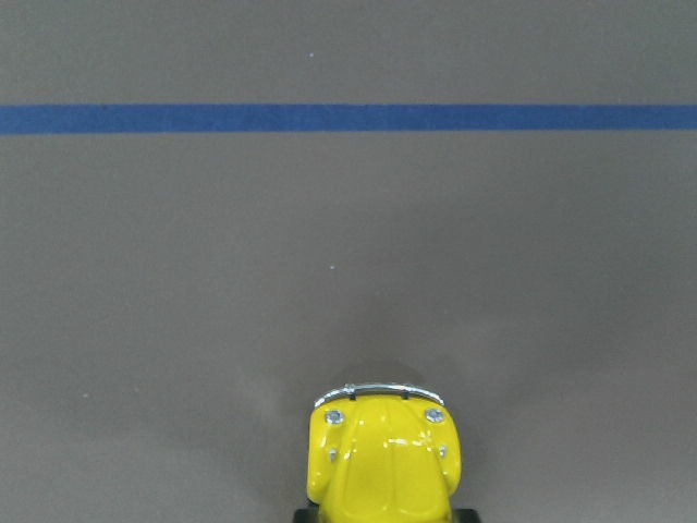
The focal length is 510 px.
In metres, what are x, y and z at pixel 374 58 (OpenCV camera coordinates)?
(0.010, -0.076, 0.188)

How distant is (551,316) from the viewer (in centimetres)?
19.0

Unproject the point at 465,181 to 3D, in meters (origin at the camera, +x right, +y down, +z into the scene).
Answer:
(0.044, -0.031, 0.190)

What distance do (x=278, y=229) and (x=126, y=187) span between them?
0.053m

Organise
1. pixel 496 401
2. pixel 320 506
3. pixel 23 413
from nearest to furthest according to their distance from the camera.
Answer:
pixel 320 506 < pixel 23 413 < pixel 496 401

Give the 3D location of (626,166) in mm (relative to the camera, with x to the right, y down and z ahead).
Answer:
(110, -39, 200)

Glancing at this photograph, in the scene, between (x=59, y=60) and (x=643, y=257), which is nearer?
(x=59, y=60)

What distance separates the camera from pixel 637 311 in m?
0.196

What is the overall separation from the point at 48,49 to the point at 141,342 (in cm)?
10.5

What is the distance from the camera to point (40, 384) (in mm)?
163

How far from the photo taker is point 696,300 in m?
0.200

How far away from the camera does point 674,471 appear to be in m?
0.192

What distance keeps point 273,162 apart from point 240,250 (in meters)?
0.033

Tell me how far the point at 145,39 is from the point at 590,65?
169 millimetres

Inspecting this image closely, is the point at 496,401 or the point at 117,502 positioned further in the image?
the point at 496,401

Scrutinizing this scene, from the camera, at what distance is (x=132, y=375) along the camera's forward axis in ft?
0.549

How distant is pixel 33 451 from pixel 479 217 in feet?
0.562

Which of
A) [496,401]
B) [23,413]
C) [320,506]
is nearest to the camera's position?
[320,506]

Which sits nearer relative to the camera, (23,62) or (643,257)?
(23,62)

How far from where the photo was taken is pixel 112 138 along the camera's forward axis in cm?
17.3

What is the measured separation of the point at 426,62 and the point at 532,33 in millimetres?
46

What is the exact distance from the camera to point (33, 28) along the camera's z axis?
17.2 cm

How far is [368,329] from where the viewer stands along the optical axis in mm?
180
